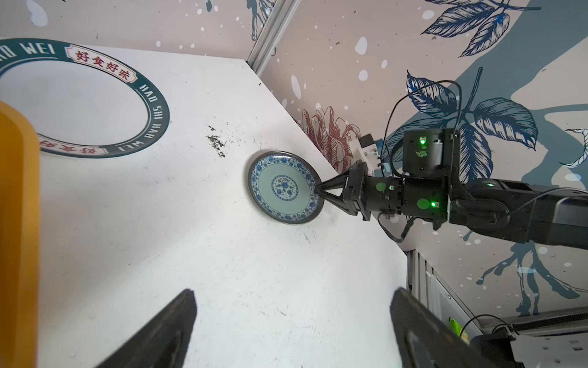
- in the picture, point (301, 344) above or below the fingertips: Below.
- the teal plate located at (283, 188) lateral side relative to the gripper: Left.
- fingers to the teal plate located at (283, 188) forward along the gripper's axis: 29.6 centimeters.
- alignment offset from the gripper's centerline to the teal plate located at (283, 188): 1.3 centimeters to the left, 10.9 centimeters down.
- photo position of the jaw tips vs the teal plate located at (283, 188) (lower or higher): Lower.
